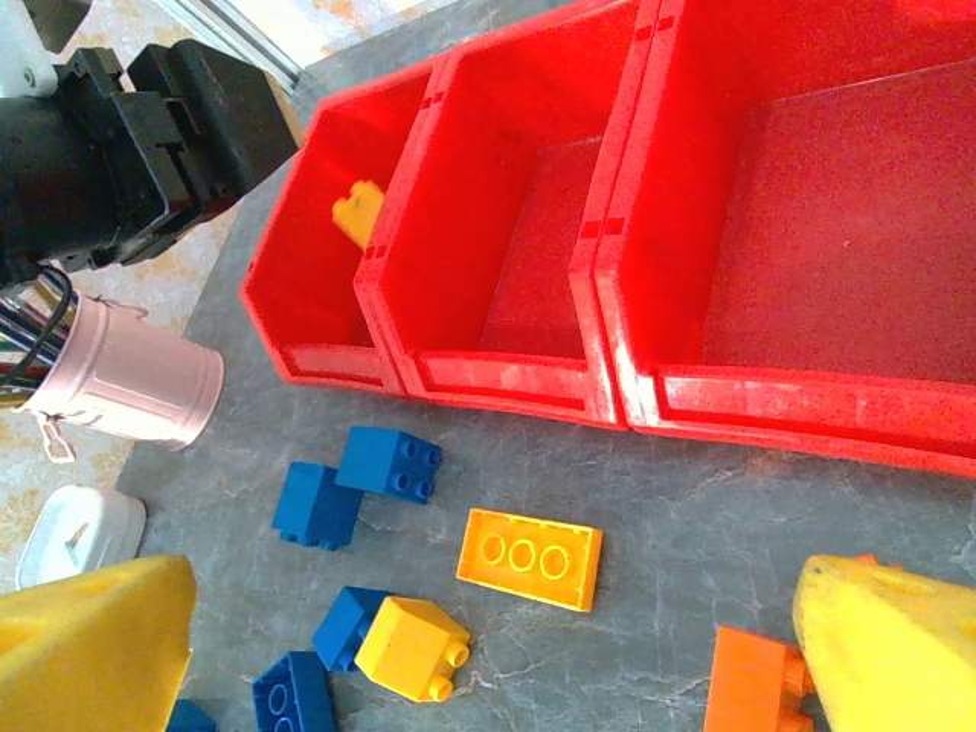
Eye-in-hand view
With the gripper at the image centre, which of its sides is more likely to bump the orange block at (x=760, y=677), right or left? right
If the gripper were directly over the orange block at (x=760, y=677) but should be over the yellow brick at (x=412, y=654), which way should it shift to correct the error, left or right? left
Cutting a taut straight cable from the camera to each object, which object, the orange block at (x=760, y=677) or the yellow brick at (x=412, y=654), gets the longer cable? the yellow brick
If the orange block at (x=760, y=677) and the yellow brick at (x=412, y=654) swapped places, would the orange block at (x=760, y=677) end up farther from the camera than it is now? yes
